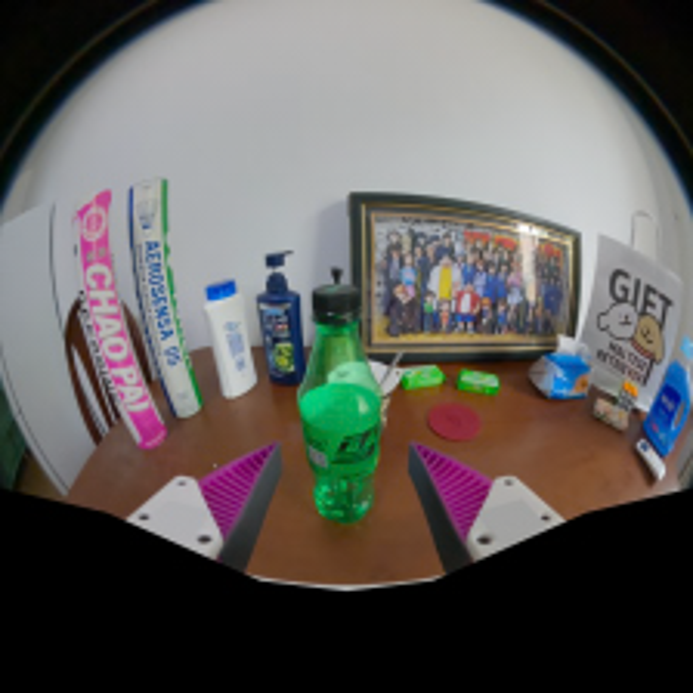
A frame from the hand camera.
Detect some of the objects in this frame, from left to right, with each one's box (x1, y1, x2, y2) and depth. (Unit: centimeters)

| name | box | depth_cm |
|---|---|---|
| white bottle with blue cap | [204, 278, 257, 399] | 40.7 |
| blue bottle | [257, 251, 306, 384] | 43.9 |
| green plastic bottle | [297, 269, 381, 523] | 18.0 |
| framed group photo | [350, 192, 582, 362] | 52.8 |
| small green packet | [402, 365, 446, 390] | 49.2 |
| red round coaster | [427, 402, 480, 439] | 40.9 |
| small green packet | [458, 368, 501, 396] | 46.4 |
| blue tissue pack | [529, 353, 591, 399] | 40.7 |

